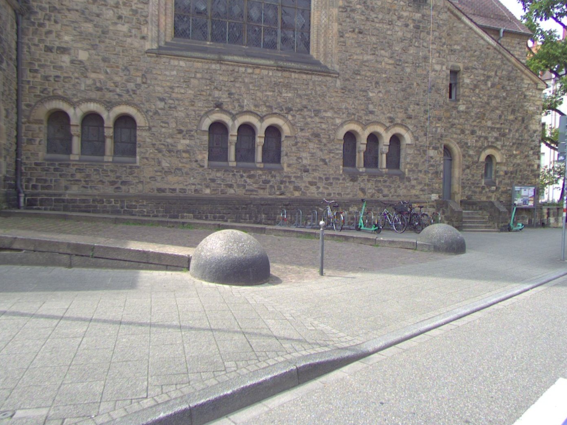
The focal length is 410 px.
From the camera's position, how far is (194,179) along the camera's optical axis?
1425cm

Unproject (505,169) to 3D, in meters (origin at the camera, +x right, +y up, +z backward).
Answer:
(10.56, 1.97, -19.66)

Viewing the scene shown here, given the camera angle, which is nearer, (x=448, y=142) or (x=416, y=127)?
(x=416, y=127)

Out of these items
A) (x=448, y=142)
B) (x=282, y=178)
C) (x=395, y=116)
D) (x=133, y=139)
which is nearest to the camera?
(x=133, y=139)

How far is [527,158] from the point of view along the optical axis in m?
20.0

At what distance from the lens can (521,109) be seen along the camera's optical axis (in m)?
19.8

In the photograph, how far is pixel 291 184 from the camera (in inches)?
605

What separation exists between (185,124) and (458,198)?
12.8m

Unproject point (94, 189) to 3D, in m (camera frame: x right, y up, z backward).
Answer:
(-6.29, 0.73, -13.24)

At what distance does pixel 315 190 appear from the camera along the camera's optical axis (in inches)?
616

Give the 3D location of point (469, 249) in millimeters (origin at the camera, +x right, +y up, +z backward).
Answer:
(5070, -975, -11295)

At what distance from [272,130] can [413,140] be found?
234 inches

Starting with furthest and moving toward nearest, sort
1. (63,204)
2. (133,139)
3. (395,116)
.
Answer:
(395,116) → (133,139) → (63,204)

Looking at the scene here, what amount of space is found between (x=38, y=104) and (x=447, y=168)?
660 inches

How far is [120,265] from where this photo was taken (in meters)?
6.54

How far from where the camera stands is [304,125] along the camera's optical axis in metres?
15.4

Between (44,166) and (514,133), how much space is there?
20.1 m

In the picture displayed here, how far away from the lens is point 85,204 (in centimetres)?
1308

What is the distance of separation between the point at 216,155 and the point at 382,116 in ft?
22.5

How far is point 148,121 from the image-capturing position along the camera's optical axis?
44.8 ft

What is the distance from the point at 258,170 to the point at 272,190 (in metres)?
0.90

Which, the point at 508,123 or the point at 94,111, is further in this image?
the point at 508,123

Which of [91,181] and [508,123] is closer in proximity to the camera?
[91,181]
